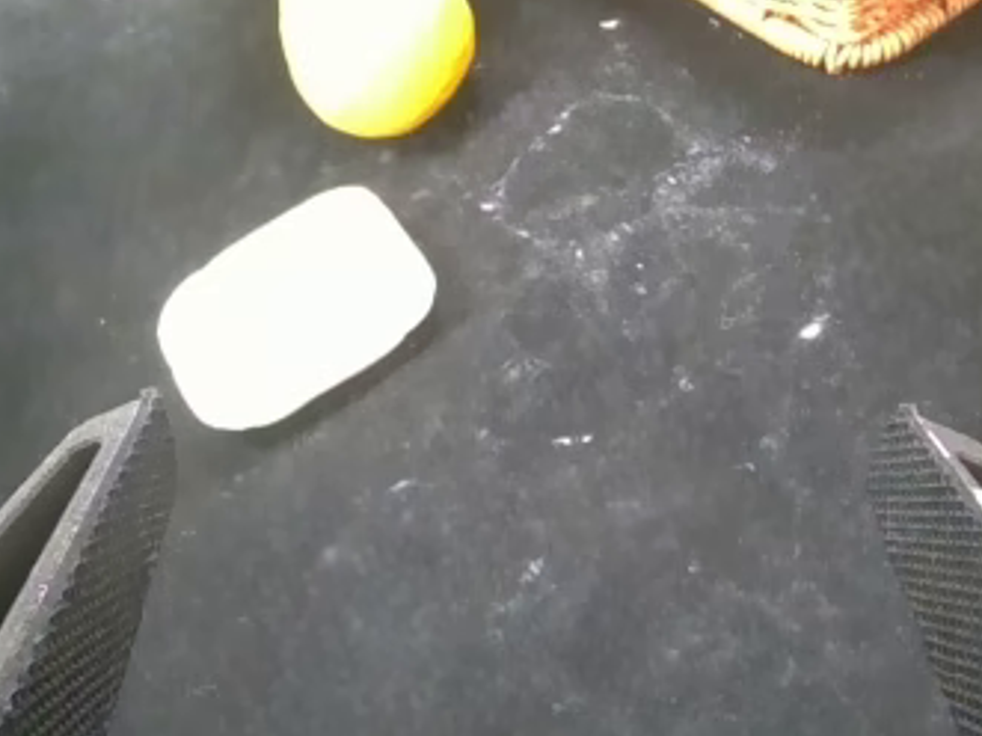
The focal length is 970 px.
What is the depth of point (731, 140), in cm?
31.2
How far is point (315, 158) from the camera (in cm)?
36.9
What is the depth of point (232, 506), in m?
0.297
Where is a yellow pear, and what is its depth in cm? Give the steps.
Position in the image: (375, 7)
Edges: (283, 38), (473, 38)
Size in the image = 473 − 283 = 190 px
Actual size ≈ 6.8 cm
Distance = focal length × actual size / size in the image = 970 × 6.8 / 190 = 34.7 cm
